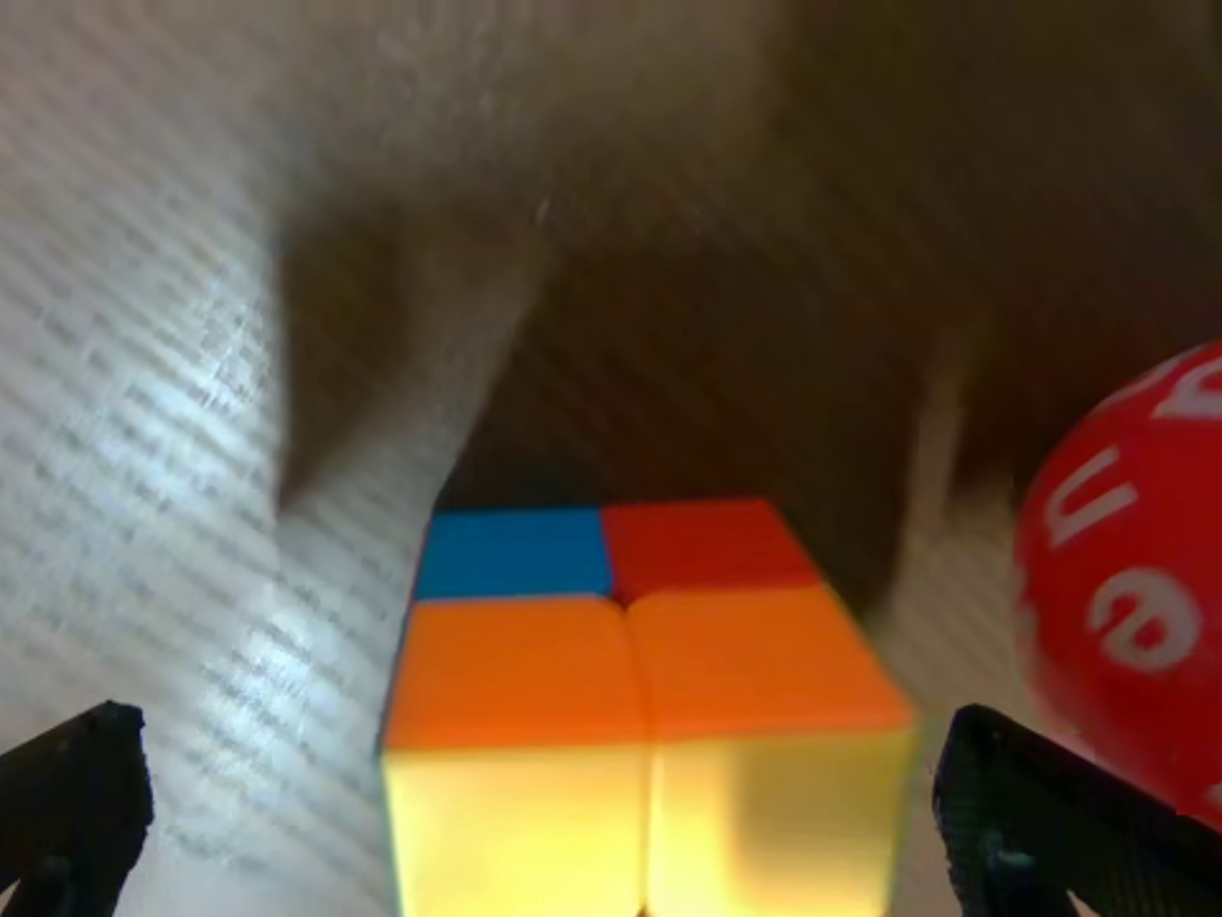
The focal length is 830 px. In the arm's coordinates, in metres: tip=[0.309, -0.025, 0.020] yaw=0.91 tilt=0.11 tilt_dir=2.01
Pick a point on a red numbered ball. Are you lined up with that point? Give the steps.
Red numbered ball: pixel (1177, 536)
Going straight down, the gripper lands at: (521, 752)
Error right in the picture ≈ 0.064 m
Error up in the picture ≈ 0.031 m
Picture right, in the arm's axes = (cos(yaw), sin(yaw)) = (cos(0.91), sin(0.91)) = (0.614, 0.790)
Picture up, in the arm's axes = (-sin(yaw), cos(yaw)) = (-0.790, 0.614)
Move = error right · picture right + error up · picture up = 0.064 · (0.614, 0.790) + 0.031 · (-0.790, 0.614) = (0.015, 0.070) m
Target = tip + move = (0.309, -0.025) + (0.015, 0.070) = (0.324, 0.045) m
Length of the move = √(0.015² + 0.070²) = 0.072 m
Lined up (within 0.02 m)? 0.072 ≥ 0.02, so no
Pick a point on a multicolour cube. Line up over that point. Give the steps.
Multicolour cube: pixel (653, 722)
Going straight down, the gripper lands at: (521, 752)
Error right in the picture ≈ 0.012 m
Error up in the picture ≈ 0.016 m
Picture right, in the arm's axes = (cos(yaw), sin(yaw)) = (cos(0.91), sin(0.91)) = (0.614, 0.790)
Picture up, in the arm's axes = (-sin(yaw), cos(yaw)) = (-0.790, 0.614)
Move = error right · picture right + error up · picture up = 0.012 · (0.614, 0.790) + 0.016 · (-0.790, 0.614) = (-0.005, 0.019) m
Target = tip + move = (0.309, -0.025) + (-0.005, 0.019) = (0.304, -0.006) m
Length of the move = √((-0.005)² + 0.019²) = 0.01965 m
Lined up before the move (within 0.02 m)? 0.01965 < 0.02, so yes
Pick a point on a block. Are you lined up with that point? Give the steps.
Block: pixel (782, 722)
Going straight down, the gripper lands at: (521, 752)
Error right in the picture ≈ 0.023 m
Error up in the picture ≈ 0.016 m
Picture right, in the arm's axes = (cos(yaw), sin(yaw)) = (cos(0.91), sin(0.91)) = (0.614, 0.790)
Picture up, in the arm's axes = (-sin(yaw), cos(yaw)) = (-0.790, 0.614)
Move = error right · picture right + error up · picture up = 0.023 · (0.614, 0.790) + 0.016 · (-0.790, 0.614) = (0.001, 0.028) m
Target = tip + move = (0.309, -0.025) + (0.001, 0.028) = (0.310, 0.003) m
Length of the move = √(0.001² + 0.028²) = 0.028 m
Lined up (within 0.02 m)? 0.028 ≥ 0.02, so no
